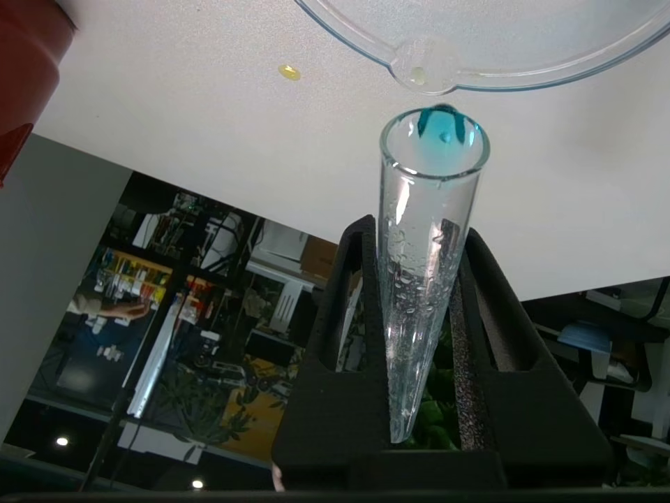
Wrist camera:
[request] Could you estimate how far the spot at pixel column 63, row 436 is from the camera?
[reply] 320.0 centimetres.
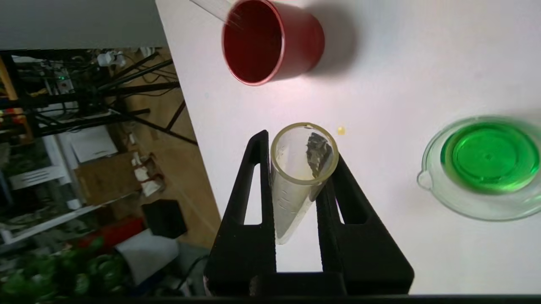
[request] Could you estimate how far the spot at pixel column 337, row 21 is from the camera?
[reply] 30.1 centimetres.
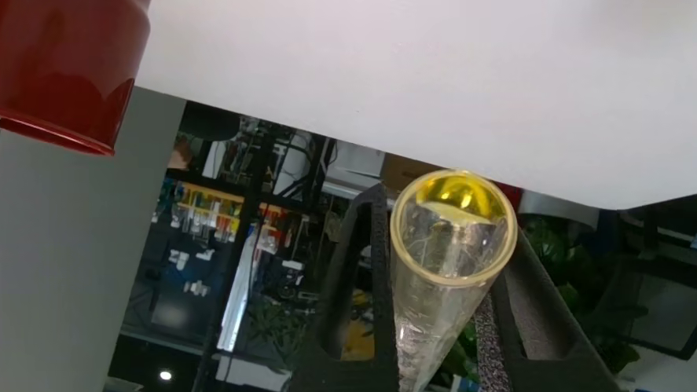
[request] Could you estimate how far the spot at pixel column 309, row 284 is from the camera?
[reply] 261.6 centimetres.
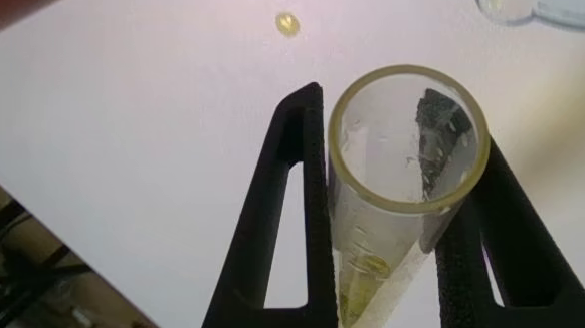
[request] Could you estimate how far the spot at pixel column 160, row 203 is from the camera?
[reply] 39.3 centimetres.
